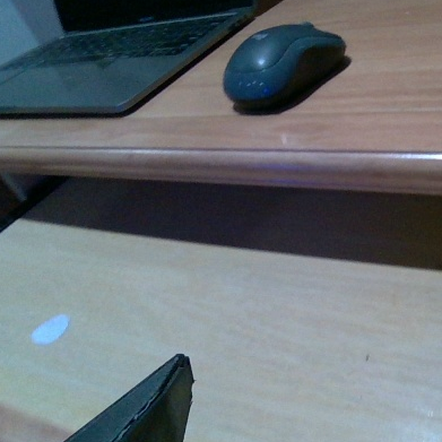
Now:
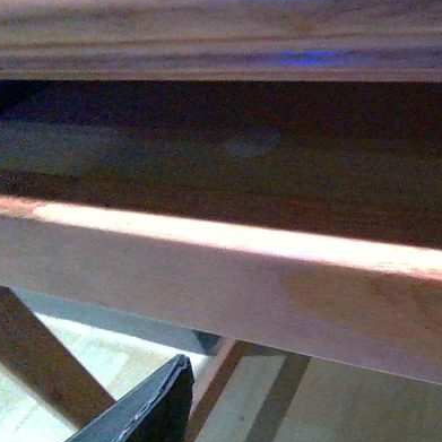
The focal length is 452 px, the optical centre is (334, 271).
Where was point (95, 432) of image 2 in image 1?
on the gripper
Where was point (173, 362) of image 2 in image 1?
on the gripper
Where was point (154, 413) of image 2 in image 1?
on the gripper
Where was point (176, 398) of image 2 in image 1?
on the gripper
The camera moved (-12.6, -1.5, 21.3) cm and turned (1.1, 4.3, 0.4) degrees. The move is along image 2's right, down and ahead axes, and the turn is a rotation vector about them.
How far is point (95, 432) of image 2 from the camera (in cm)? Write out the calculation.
Match in image 1: it moves with the camera, so can't triangulate
Estimated depth ≈ 7.3 cm
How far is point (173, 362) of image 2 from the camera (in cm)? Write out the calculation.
Match in image 1: it moves with the camera, so can't triangulate
Estimated depth ≈ 9.4 cm
